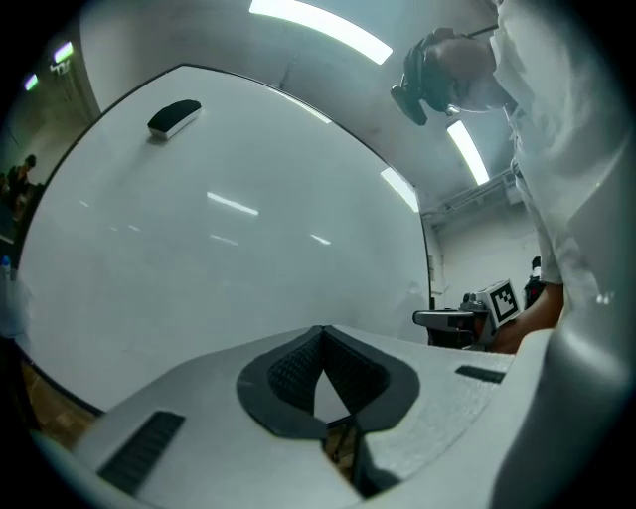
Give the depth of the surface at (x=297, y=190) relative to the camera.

31.9 centimetres

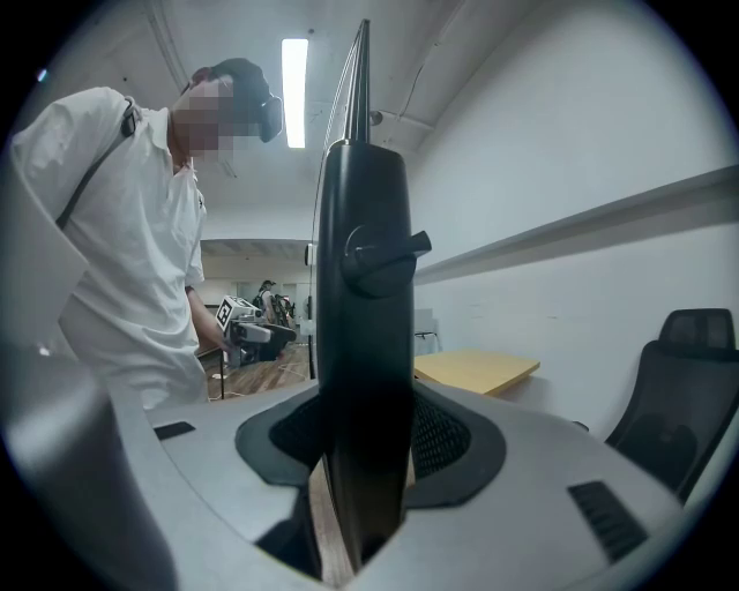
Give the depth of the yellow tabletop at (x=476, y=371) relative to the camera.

83.1 centimetres

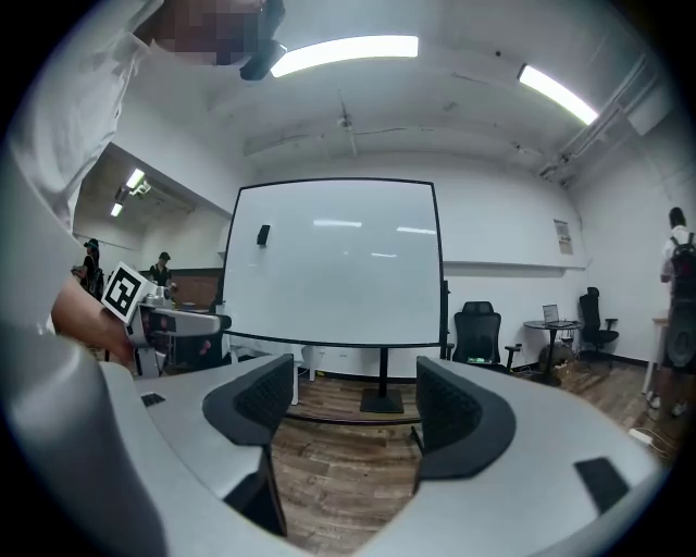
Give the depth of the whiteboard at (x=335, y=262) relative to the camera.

84.1 centimetres

